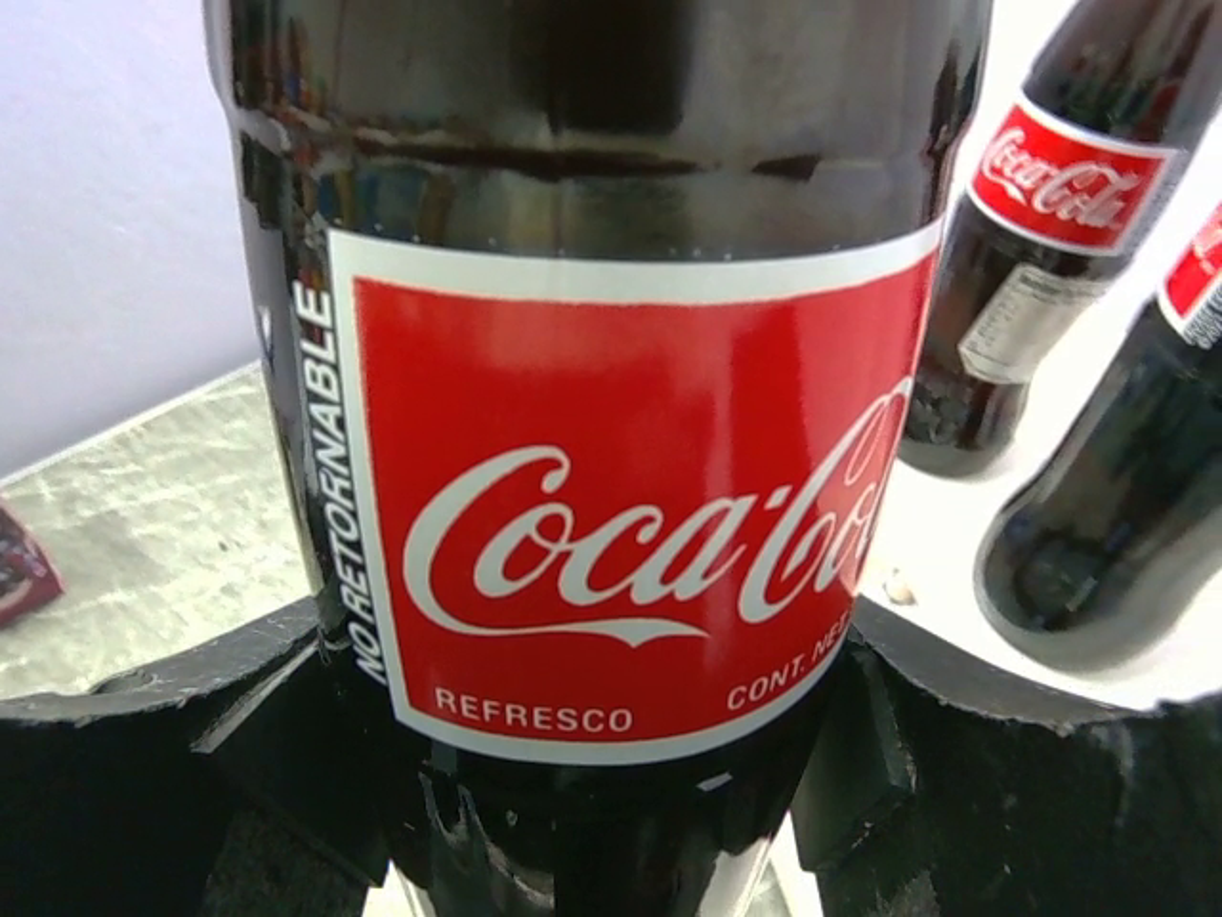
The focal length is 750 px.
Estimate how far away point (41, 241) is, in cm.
65.3
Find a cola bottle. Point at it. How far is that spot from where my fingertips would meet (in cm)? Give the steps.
Where the fingertips would meet: pixel (598, 548), depth ≈ 14.9 cm
Cola bottle: pixel (1083, 163), depth ≈ 22.3 cm
Ahead = object depth - fingertip depth = 22.3 - 14.9 = 7.4 cm
Right of the fingertips ≈ 14.3 cm
Down from the fingertips ≈ -10.6 cm
Straight-line distance = sqrt(ahead^2 + right^2 + down^2) = sqrt(7.4^2 + 14.3^2 + (-10.6)^2) = 19.3 cm
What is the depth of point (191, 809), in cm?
6.5
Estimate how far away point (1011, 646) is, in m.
0.266
